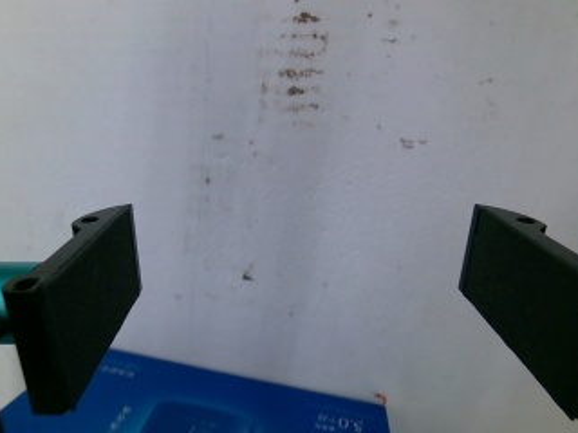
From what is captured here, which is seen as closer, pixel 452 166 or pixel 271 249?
pixel 452 166

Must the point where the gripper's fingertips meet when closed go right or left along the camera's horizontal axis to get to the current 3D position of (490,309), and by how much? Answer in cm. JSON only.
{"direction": "right", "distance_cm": 4.6}

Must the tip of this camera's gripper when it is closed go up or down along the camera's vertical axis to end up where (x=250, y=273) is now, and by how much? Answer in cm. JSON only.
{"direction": "down", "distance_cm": 3.4}

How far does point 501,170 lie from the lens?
0.259m

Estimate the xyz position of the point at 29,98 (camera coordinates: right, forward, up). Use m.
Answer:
(-0.194, 0.280, 0.088)

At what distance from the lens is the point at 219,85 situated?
0.264 metres

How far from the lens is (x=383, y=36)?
249 mm

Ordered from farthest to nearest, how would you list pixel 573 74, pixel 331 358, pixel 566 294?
pixel 331 358
pixel 573 74
pixel 566 294

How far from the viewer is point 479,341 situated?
282 millimetres

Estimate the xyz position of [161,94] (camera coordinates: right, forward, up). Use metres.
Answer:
(-0.089, 0.269, 0.085)

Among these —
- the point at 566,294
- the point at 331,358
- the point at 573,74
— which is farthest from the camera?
the point at 331,358

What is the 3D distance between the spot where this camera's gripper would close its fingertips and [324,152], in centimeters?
16.2

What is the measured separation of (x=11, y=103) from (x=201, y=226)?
17.2cm

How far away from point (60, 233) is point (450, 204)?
11.42 inches

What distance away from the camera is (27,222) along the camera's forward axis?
0.986 ft

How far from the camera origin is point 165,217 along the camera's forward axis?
11.29 inches

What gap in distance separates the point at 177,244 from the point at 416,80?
199 millimetres

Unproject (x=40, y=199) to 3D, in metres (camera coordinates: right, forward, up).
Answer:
(-0.195, 0.295, 0.014)

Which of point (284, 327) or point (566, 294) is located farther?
point (284, 327)

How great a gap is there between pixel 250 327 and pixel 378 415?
112mm

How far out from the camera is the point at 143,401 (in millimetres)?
267

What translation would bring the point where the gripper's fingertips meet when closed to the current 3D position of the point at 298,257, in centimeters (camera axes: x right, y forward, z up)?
(0.4, 16.8, -2.2)

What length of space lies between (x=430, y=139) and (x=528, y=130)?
5.8 centimetres

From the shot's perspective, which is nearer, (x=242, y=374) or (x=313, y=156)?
(x=313, y=156)

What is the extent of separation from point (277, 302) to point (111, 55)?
8.39 inches

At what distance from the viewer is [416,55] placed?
0.819ft

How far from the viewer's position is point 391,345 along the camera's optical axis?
288mm
